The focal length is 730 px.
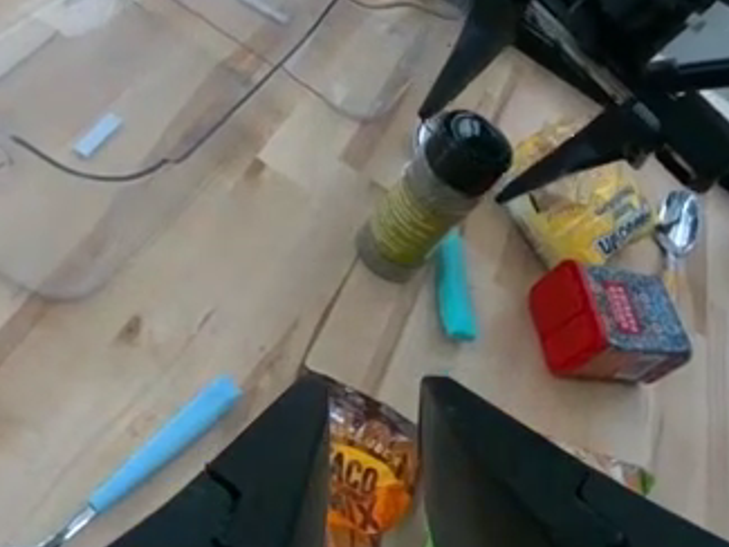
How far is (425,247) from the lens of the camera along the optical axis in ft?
1.411

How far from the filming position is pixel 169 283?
1.231ft

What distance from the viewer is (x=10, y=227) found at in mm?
350

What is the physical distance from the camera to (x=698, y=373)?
54.2cm

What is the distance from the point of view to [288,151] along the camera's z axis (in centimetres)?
47.5

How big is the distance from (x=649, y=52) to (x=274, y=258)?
0.221m

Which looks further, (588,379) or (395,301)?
(588,379)

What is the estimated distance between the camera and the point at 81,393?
32.1 centimetres

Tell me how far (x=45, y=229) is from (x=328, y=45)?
28.8 cm

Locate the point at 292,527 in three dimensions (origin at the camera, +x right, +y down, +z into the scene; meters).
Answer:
(-0.006, 0.022, 0.063)

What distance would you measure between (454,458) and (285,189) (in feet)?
1.240

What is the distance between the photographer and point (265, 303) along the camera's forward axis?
398 mm

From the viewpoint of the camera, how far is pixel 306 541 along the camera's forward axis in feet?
0.231

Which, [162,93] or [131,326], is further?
[162,93]

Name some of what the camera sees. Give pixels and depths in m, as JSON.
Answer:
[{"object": "teal stick", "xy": [451, 288], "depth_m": 0.456}, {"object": "spice jar", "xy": [422, 193], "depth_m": 0.398}]

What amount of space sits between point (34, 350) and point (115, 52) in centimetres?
22.0

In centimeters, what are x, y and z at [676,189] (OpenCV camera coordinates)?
(28.2, -7.6, 68.1)

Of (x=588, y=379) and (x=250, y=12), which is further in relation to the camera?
(x=250, y=12)
